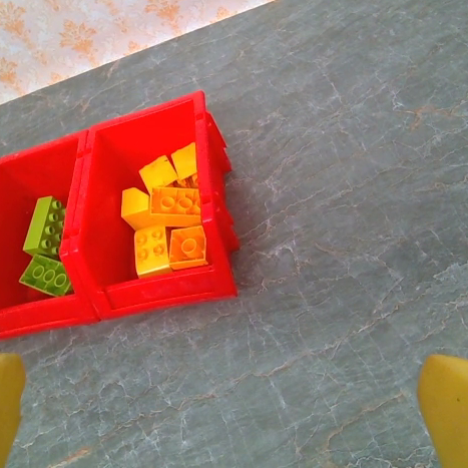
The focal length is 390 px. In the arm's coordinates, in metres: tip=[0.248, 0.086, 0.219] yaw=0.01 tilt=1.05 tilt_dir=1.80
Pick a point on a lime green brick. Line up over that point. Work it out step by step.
Lime green brick: pixel (44, 275)
Going straight down, the gripper lands at: (334, 432)
Offset right in the image ≈ -0.252 m
Offset up in the image ≈ 0.141 m
Image right, in the arm's axes = (cos(yaw), sin(yaw)) = (cos(0.01), sin(0.01)) = (1.000, 0.010)
Image up, in the arm's axes = (-sin(yaw), cos(yaw)) = (-0.010, 1.000)
Move = offset right × image right + offset up × image up = -0.252 × (1.000, 0.010) + 0.141 × (-0.010, 1.000) = (-0.253, 0.138) m
New position = tip + move = (0.248, 0.086) + (-0.253, 0.138) = (-0.005, 0.224) m
Distance to move = √((-0.253)² + 0.138²) = 0.288 m
Lined up to begin with (within 0.02 m)? 0.288 ≥ 0.02, so no
